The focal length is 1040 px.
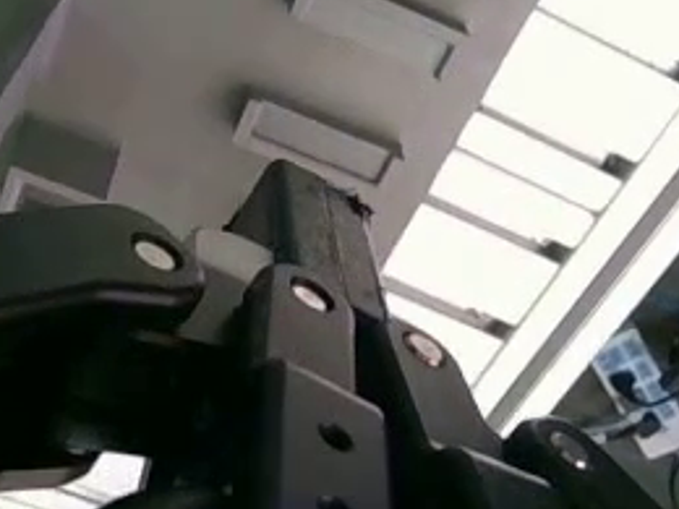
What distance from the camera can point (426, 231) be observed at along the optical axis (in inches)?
15.65

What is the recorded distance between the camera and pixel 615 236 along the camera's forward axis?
0.402 metres

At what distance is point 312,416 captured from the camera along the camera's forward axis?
0.098m

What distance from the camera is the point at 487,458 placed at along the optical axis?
4.26 inches

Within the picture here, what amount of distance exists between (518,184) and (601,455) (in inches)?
10.56

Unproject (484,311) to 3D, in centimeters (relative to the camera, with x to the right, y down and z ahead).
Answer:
(5.6, 2.3, 41.8)

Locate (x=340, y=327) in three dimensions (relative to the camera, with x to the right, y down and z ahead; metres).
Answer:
(0.000, 0.009, 0.124)

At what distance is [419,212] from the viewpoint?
393mm

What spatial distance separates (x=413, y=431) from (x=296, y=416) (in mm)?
23

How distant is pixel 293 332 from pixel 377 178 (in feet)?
0.828

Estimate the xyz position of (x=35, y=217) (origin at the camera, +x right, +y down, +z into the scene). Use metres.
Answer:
(-0.033, -0.004, 0.110)

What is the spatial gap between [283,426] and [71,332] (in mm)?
26

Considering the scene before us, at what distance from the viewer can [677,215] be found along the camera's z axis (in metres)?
0.398

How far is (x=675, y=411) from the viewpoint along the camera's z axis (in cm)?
148.5

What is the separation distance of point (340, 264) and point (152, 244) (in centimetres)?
3.4

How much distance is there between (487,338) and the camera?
0.424 metres

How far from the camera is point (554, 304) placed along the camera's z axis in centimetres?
41.7
